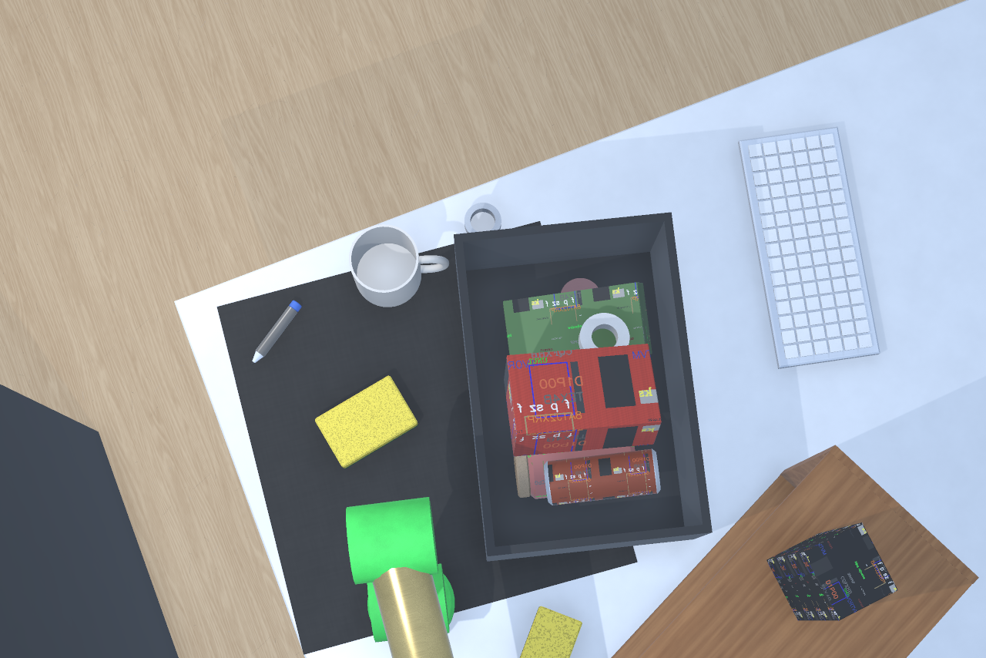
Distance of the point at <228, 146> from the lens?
Approx. 288 cm.

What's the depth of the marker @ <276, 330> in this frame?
Approx. 209 cm.

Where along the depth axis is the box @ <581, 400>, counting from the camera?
Approx. 189 cm.

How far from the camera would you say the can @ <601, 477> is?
Approx. 194 cm.

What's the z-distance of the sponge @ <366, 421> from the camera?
Approx. 206 cm.

